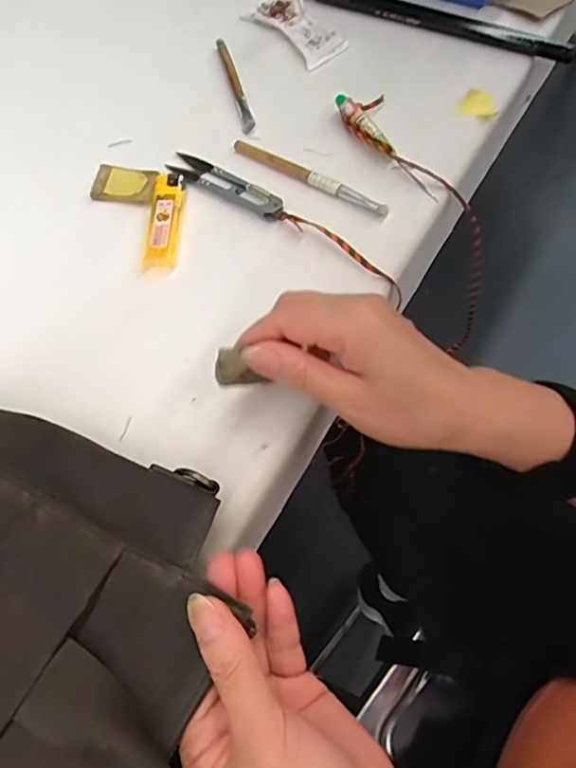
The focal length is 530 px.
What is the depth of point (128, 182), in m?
0.397
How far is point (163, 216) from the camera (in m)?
0.374
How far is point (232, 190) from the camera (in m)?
0.392
